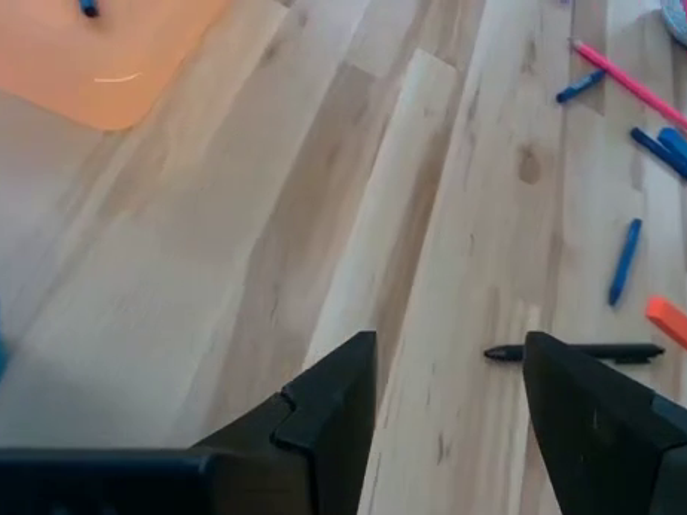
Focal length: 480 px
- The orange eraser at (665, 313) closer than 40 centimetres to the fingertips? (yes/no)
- Yes
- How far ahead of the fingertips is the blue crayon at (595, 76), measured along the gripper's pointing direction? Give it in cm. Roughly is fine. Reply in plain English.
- Depth-wise, along the approach, the blue crayon at (595, 76) lies in front of the fingers by 38 centimetres.
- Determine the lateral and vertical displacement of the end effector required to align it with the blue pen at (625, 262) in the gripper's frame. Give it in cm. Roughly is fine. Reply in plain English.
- The in-plane displacement from the gripper axis to the blue pen at (625, 262) amounts to 15 centimetres to the right and 6 centimetres down.
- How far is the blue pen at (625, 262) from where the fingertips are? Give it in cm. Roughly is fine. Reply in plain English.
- The distance from the fingertips to the blue pen at (625, 262) is 29 centimetres.
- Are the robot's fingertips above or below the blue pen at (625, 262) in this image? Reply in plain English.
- In the image, the robot's fingertips are below the blue pen at (625, 262).
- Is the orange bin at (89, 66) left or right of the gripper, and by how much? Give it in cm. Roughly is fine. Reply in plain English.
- The lateral shift required before the jaws line up with the orange bin at (89, 66) is 18 centimetres to the left.
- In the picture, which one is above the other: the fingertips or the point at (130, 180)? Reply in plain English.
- In the picture, the point at (130, 180) is above the fingertips.
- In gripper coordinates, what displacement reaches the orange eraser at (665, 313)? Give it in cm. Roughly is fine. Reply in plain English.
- In the gripper's own frame, the offset from the fingertips to the orange eraser at (665, 313) is 17 centimetres to the right, 9 centimetres down and 23 centimetres forward.
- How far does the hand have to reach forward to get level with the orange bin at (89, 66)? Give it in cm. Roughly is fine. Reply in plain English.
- The gripper's remaining advance to be level with the orange bin at (89, 66) is 17 centimetres.
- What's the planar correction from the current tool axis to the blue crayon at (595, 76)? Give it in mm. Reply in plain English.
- In the tool frame, pointing the fingers straight at the blue crayon at (595, 76) calls for a shift of 153 millimetres to the right and 74 millimetres up.
